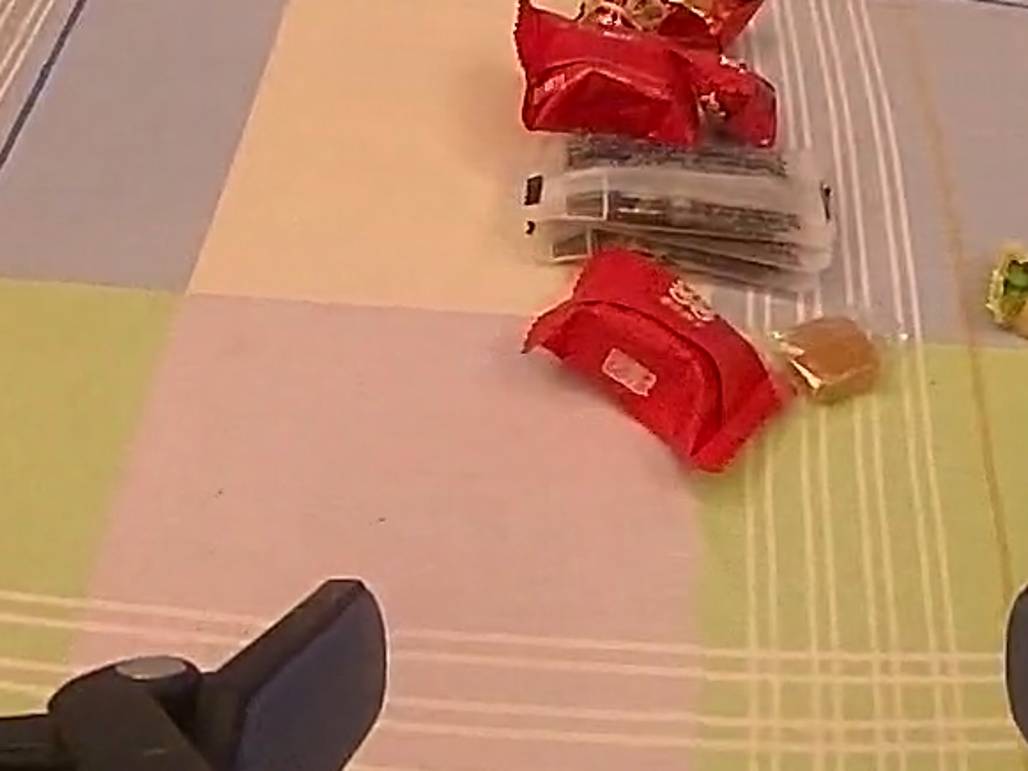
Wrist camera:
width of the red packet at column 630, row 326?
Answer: roughly 0.035 m
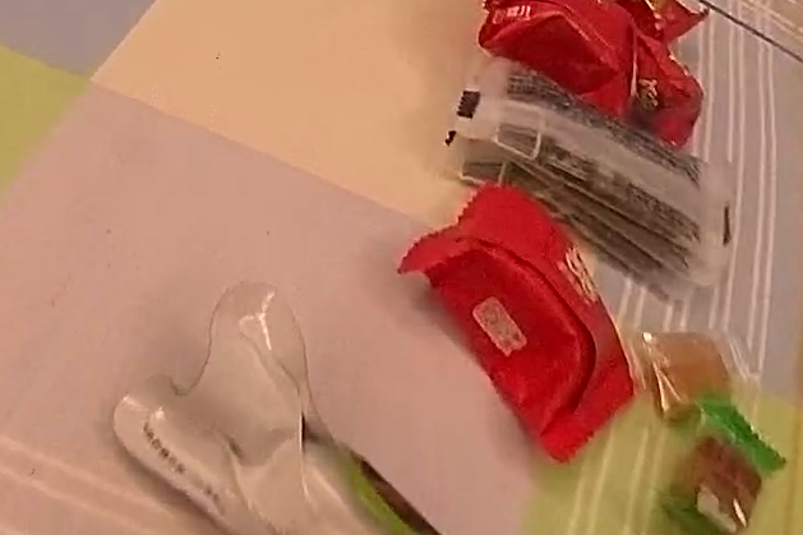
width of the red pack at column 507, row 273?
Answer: roughly 0.035 m
